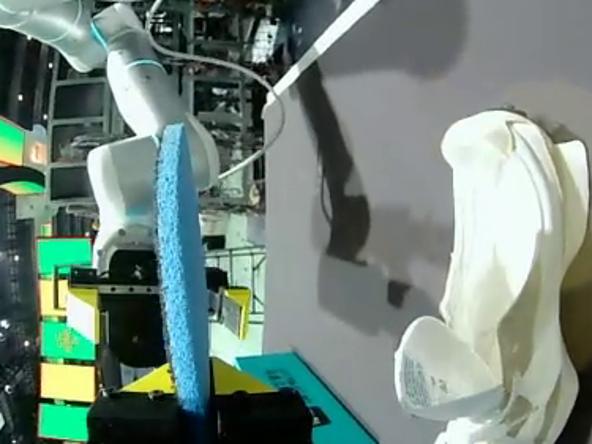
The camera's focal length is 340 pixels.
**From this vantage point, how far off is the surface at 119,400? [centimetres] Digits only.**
6.9

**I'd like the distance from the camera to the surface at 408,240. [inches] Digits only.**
15.4

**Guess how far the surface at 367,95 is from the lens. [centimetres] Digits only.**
46.0

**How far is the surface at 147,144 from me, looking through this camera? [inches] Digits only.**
15.1

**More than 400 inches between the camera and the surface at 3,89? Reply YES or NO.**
NO

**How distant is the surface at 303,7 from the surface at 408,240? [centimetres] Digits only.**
251.4

